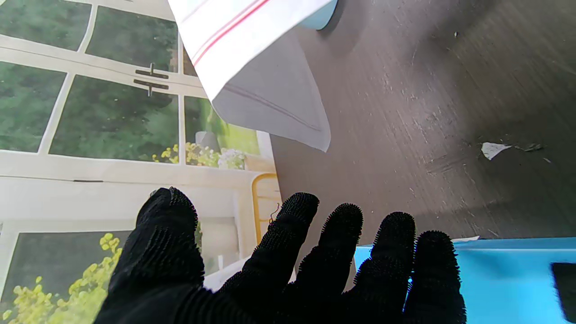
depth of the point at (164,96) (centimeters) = 54
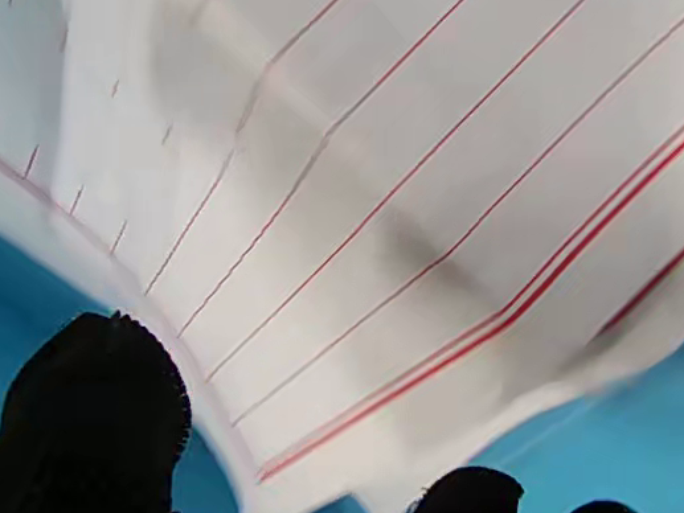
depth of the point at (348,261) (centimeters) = 21
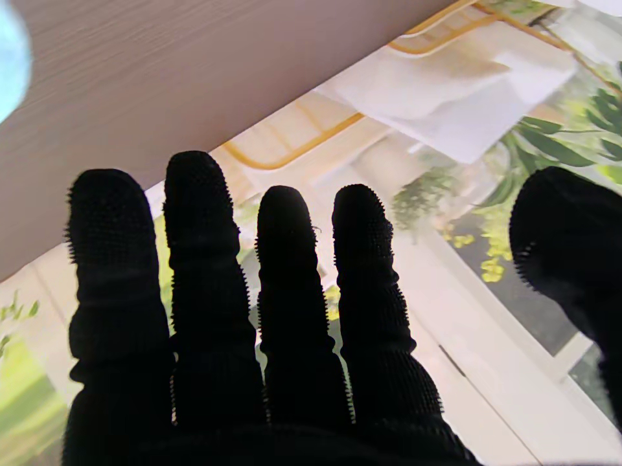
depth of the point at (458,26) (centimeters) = 56
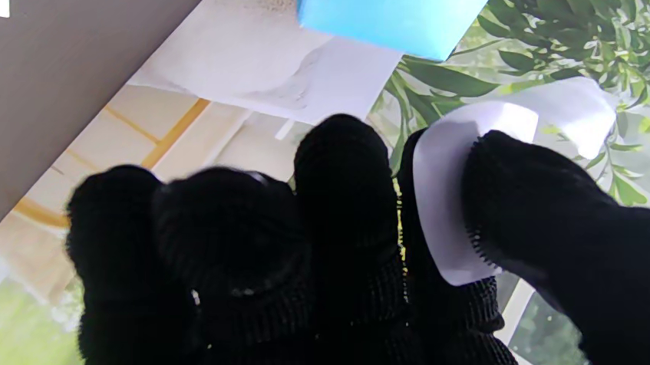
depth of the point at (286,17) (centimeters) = 46
